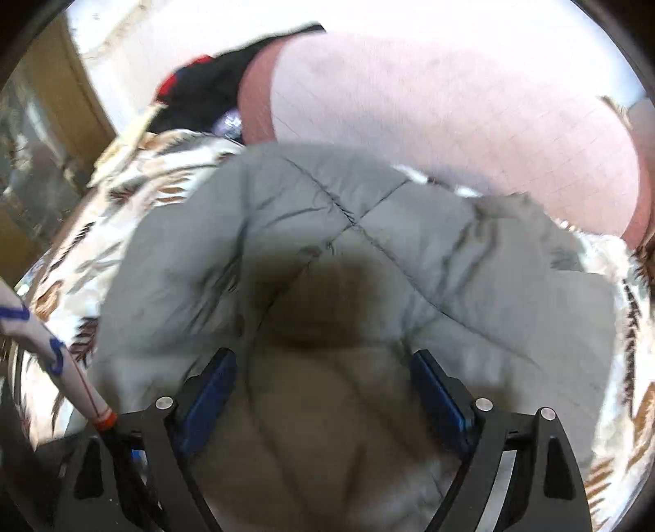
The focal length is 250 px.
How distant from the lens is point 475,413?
0.214ft

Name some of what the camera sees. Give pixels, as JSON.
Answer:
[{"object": "white bat-like stick", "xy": [53, 352]}, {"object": "jacket", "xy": [328, 229]}]

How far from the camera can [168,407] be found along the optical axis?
65 millimetres

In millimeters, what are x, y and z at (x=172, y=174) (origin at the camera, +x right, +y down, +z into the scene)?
(-287, -205, 383)

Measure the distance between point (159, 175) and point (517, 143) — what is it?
60.7 centimetres

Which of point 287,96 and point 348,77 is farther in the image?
point 287,96

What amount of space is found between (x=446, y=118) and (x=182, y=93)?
0.600 meters

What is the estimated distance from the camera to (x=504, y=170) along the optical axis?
25.6cm

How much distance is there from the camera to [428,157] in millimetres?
293

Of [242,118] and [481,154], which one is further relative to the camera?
[242,118]

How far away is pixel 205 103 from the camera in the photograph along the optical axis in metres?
0.408

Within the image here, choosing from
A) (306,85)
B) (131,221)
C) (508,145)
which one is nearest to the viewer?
(508,145)

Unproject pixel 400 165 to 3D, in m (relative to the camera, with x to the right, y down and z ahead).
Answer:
(0.109, -0.167, 0.317)

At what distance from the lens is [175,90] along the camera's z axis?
42.9cm

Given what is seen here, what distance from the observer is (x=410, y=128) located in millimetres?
273

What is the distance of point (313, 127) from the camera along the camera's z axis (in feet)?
1.050

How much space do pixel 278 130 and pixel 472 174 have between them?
29.9 centimetres

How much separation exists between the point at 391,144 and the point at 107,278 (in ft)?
1.445
